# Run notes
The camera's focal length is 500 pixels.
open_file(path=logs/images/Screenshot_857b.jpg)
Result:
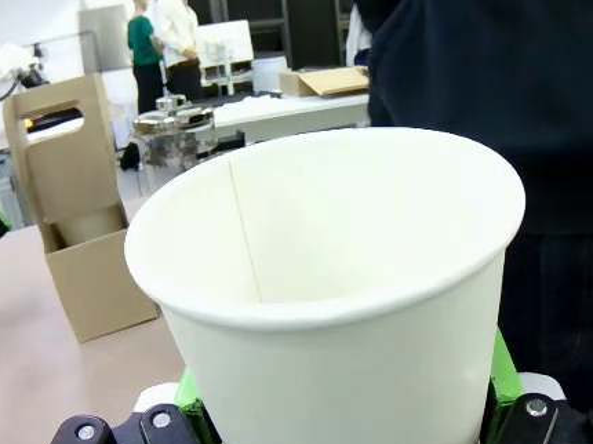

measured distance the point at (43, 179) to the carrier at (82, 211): 5cm
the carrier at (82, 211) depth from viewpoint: 49cm
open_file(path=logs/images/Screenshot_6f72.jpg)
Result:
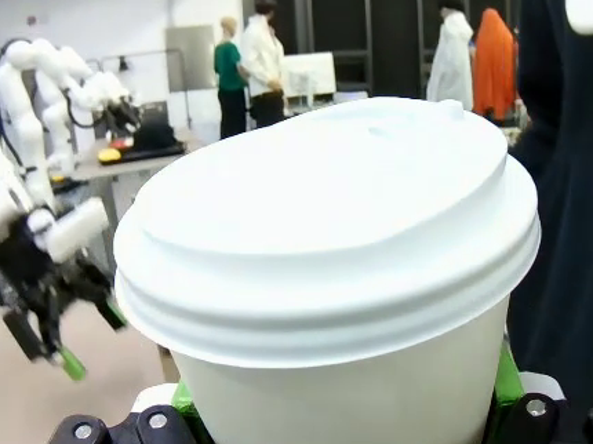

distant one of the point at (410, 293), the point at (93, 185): the point at (93, 185)
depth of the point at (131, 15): 559cm
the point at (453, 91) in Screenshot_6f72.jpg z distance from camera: 351cm
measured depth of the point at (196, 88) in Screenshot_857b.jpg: 420cm
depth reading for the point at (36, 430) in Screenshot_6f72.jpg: 53cm
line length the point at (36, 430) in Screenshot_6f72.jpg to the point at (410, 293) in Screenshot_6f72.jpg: 62cm
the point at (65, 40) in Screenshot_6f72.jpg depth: 543cm
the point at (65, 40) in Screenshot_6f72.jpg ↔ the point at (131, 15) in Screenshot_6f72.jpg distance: 88cm
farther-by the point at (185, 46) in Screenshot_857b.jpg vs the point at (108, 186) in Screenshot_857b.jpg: 335cm
